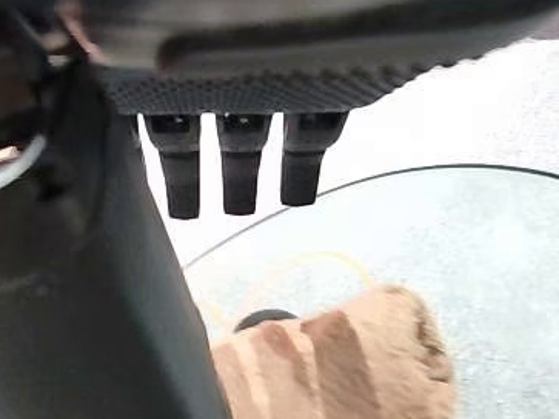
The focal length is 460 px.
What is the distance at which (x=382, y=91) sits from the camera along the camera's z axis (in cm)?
8.3

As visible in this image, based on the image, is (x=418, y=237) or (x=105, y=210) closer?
(x=105, y=210)

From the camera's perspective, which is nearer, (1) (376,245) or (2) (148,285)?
(2) (148,285)

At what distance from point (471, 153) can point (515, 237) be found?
220mm

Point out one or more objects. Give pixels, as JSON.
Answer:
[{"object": "cloth", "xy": [339, 381]}]

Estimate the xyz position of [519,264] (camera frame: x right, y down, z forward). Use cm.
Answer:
(30.4, 7.3, 66.0)

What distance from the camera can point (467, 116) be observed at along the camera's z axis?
0.942 metres

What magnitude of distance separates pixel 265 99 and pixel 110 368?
0.050 m

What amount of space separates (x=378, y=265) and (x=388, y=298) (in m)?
0.577

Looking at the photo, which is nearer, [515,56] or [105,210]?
[105,210]

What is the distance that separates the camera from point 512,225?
0.706 metres

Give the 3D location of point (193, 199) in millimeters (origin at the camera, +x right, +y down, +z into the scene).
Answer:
(-28, -3, 146)

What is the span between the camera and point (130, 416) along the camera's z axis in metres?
0.072

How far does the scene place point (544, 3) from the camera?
5.9cm

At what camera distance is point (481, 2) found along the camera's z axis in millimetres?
56

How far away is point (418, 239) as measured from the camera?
0.782m

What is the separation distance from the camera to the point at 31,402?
62 mm

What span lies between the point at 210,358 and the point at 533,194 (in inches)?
28.23
